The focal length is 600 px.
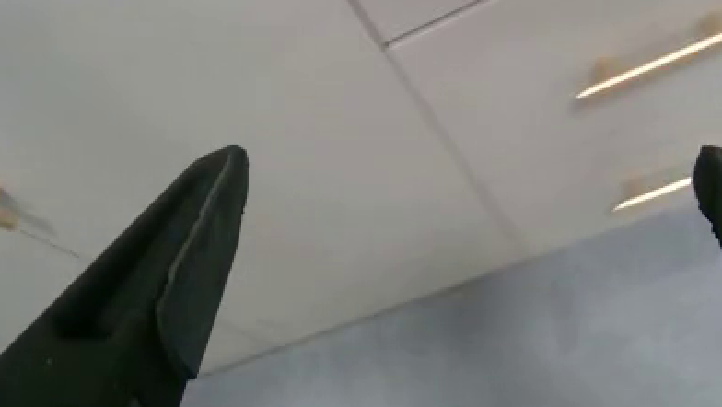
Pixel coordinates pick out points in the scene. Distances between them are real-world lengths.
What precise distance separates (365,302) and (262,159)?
0.343 metres

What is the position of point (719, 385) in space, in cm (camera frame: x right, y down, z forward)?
(43.9, 22.5, 69.9)

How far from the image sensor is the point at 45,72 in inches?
17.88

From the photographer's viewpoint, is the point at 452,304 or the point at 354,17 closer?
the point at 354,17

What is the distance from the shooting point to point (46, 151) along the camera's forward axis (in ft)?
1.711

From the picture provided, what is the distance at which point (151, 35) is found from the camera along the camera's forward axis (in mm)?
438

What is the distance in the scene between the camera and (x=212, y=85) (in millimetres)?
484

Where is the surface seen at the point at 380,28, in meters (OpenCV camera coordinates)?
(0.015, -0.135, 0.457)

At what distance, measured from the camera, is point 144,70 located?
46.4cm

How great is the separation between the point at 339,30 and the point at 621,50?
251 mm

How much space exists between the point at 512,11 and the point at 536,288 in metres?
0.517

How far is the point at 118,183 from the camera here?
56.7 centimetres

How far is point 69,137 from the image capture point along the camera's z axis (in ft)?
1.675

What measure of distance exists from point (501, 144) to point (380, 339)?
1.541 feet

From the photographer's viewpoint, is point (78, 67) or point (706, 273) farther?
point (706, 273)

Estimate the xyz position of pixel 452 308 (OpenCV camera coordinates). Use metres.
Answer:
(0.141, 0.161, 0.922)

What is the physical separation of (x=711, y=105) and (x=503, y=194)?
239 mm

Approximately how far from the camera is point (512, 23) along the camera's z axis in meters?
0.467

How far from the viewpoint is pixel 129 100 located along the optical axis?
48.6 centimetres

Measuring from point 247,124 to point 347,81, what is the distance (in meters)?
0.094

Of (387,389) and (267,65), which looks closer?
(267,65)
